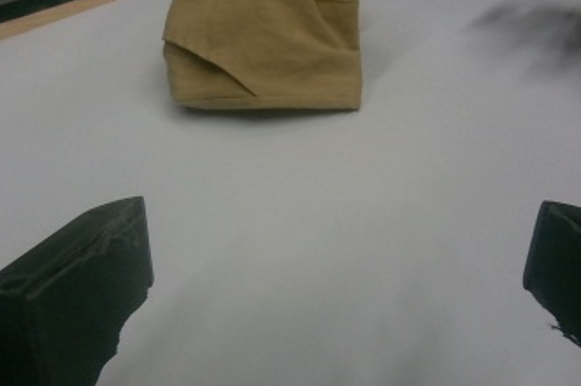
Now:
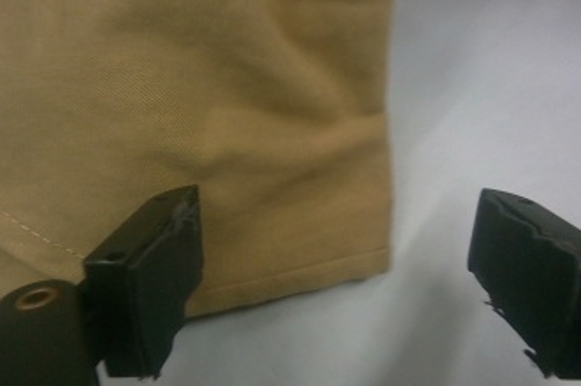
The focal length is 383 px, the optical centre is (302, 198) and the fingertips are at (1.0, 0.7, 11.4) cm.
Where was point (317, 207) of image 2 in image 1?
[333, 77]
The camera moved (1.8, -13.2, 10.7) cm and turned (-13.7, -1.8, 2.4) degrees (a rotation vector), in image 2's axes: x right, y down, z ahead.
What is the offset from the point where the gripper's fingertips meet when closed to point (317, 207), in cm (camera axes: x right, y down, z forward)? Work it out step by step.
In image 1: (333, 77)
Lens distortion: small
With the camera's turn undone = (333, 77) rotated by (13.7, 1.8, -2.4) degrees = (342, -37)
Shift in y = -37 - 207 = -244 px
Pixels from centre = -37 - 198 = -235 px
Depth = (focal length * move down - pixels from centre * move ahead) / shift = (383 * (-13.2) - (-235) * 10.7) / (-244) = (-5055.6 - (-2514.5)) / (-244) = -2541.1 / (-244) = 10.4 cm
Right of the camera = (x - centre x) * depth / focal length = (317 - 302) * 10.4 / 383 = 0.4 cm
Down from the camera = (y - centre y) * depth / focal length = (207 - 198) * 10.4 / 383 = 0.2 cm
Offset = (right, down, depth) - fingertips = (0.4, 0.2, 10.4) - (1.0, 0.7, 11.4) = (-0.6, -0.5, -1.0) cm
Between the fingers? yes
